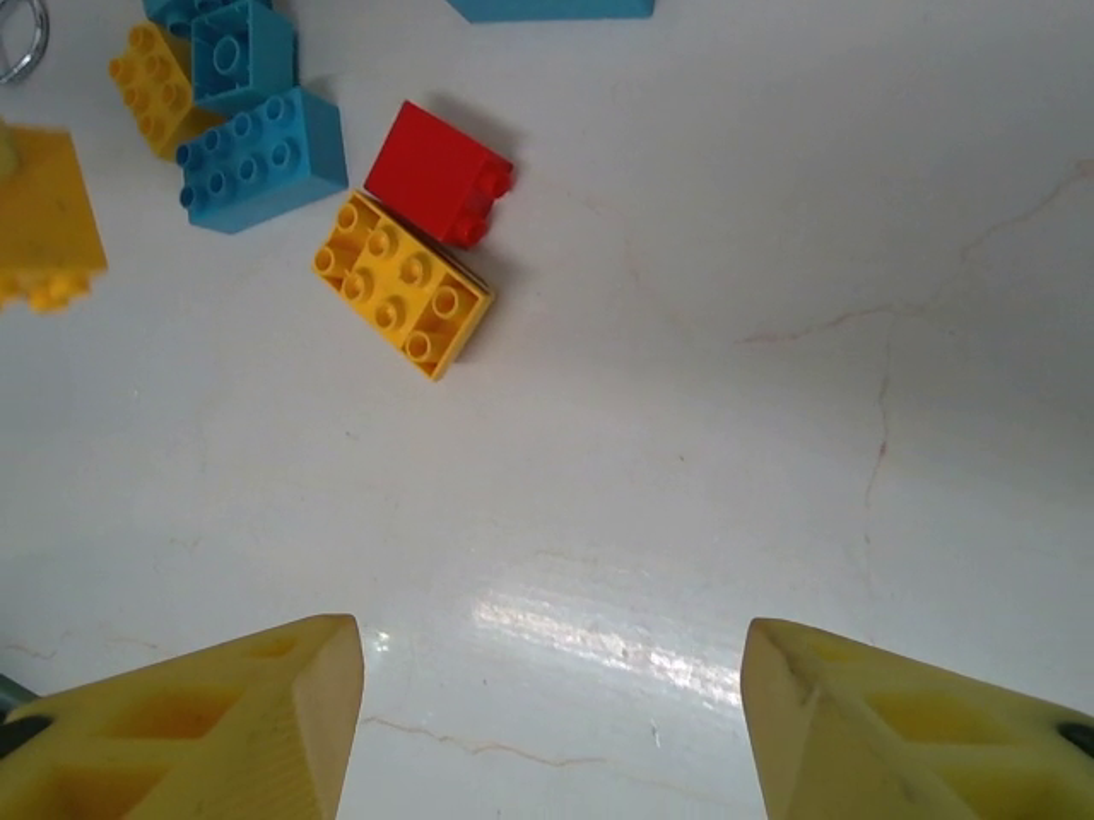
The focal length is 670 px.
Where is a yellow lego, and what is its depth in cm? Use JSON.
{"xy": [428, 303], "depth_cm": 20.6}
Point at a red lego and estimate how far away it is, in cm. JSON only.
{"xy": [441, 180], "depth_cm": 20.6}
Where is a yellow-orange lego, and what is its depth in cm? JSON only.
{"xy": [52, 248], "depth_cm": 17.2}
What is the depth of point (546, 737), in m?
0.212
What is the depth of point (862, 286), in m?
0.169
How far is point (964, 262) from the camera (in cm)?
15.9
